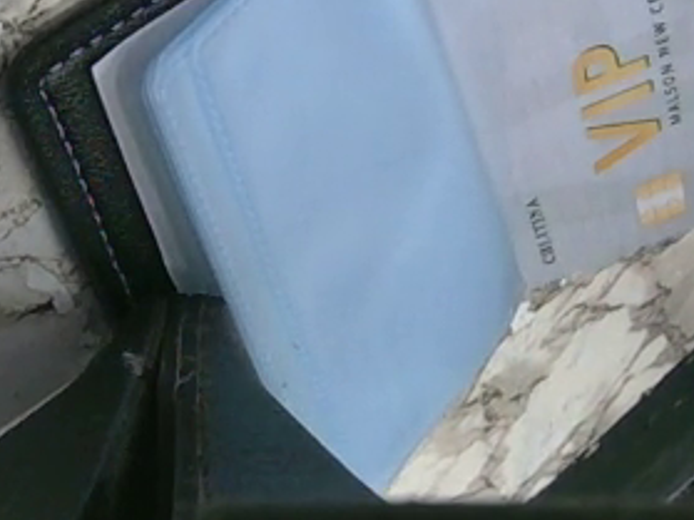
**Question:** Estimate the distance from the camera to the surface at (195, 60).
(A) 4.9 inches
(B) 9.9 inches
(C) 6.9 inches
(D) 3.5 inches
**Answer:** A

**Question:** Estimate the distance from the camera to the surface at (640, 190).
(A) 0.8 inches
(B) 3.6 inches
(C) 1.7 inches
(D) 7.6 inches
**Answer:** D

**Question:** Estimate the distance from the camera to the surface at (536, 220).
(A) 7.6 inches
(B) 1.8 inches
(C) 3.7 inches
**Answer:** A

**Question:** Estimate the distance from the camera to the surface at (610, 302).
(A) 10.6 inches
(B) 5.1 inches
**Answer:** A

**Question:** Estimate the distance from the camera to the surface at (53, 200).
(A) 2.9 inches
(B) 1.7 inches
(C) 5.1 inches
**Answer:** C

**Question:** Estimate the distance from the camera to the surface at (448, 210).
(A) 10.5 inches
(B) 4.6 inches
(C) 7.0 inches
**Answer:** C

